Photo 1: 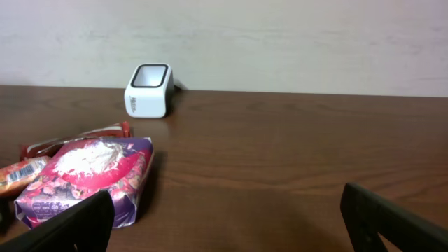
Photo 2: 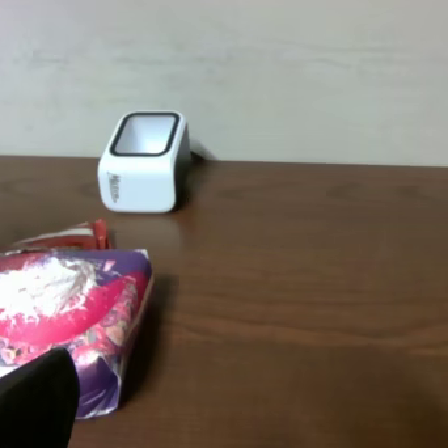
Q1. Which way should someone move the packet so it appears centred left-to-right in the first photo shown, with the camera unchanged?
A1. Right

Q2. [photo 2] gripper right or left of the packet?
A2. Right

